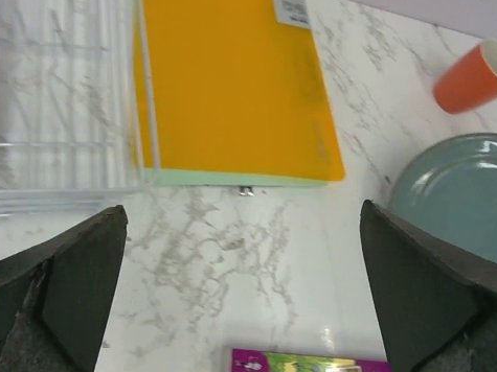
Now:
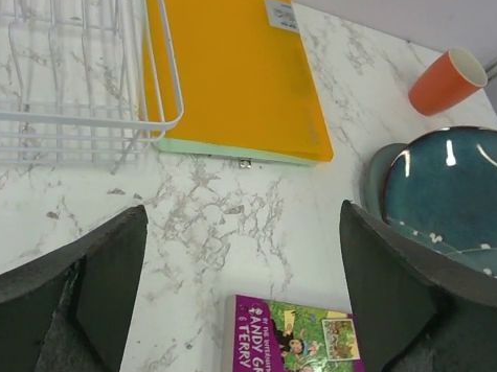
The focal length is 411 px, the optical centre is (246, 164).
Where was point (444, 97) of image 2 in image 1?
[473, 96]
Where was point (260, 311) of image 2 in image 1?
[258, 366]
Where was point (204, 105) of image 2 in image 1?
[201, 125]
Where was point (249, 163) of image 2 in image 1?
[250, 189]
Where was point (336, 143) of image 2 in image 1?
[349, 158]
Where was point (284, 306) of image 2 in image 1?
[284, 358]
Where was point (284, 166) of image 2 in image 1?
[290, 189]
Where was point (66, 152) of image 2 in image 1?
[45, 193]
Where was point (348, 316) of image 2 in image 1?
[356, 362]
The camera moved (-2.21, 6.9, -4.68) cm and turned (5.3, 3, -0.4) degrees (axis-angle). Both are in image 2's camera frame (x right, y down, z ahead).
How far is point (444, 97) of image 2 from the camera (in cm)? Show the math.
Same point in image 1: (473, 96)
Lens distortion: small
Corrected for the turn = (473, 96) rotated by (-5.3, -3, 0.4) degrees = (444, 137)
Disparity in y = 137 − 97 = 40 px
Pixels from centre = 137 − 164 = -27 px
Depth = (focal length × move down − pixels from centre × move ahead) ÷ disparity = (411 × 6.9 − (-27) × (-4.68)) ÷ 40 = (2835.9 − 126.36) ÷ 40 = 2709.54 ÷ 40 = 67.7 cm
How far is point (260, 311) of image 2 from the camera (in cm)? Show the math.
Same point in image 1: (258, 366)
Lens distortion: small
Corrected for the turn = (258, 366) rotated by (-5.3, -3, 0.4) degrees = (235, 416)
Disparity in y = 416 − 311 = 105 px
Pixels from centre = 416 − 164 = 252 px
Depth = (focal length × move down − pixels from centre × move ahead) ÷ disparity = (411 × 6.9 − 252 × (-4.68)) ÷ 105 = (2835.9 − (-1179.36)) ÷ 105 = 4015.26 ÷ 105 = 38.2 cm
